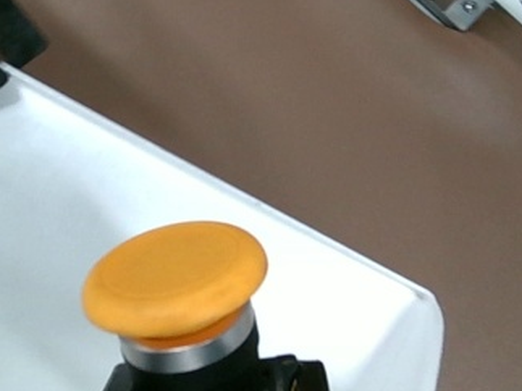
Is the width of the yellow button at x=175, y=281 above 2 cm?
Yes.
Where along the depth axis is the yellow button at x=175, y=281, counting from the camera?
It's about 12.6 cm away.
